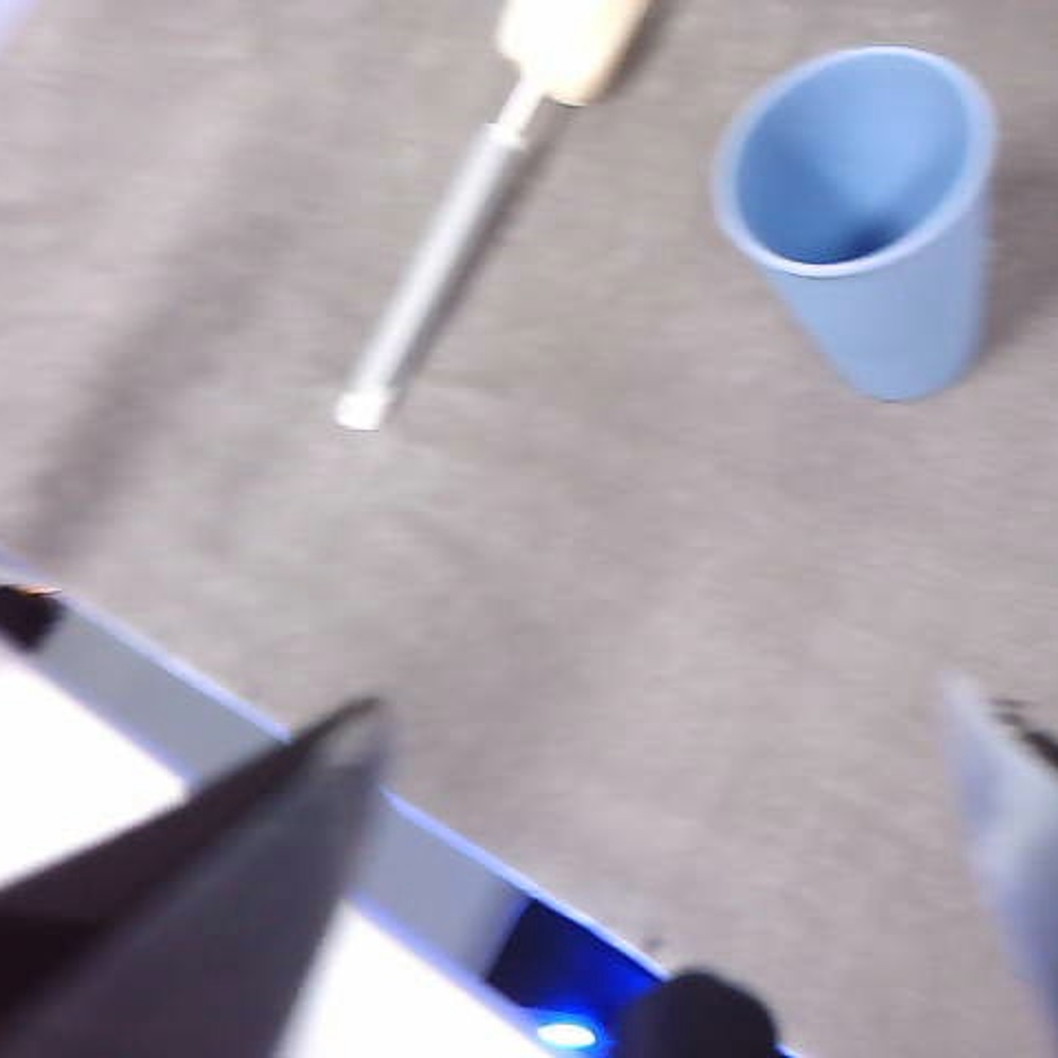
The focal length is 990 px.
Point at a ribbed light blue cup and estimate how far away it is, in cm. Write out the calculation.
Position in the image: (854, 166)
Edge pixels: (839, 370), (862, 49)
Span in the image = √((862 - 839)² + (370 - 49)²) = 322 px
Real span ≈ 10.8 cm
Depth = focal length · real span / span in the image = 990 · 10.8 / 322 = 33.2 cm
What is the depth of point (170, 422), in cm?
53.1
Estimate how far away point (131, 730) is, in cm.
46.8
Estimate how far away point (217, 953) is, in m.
0.089
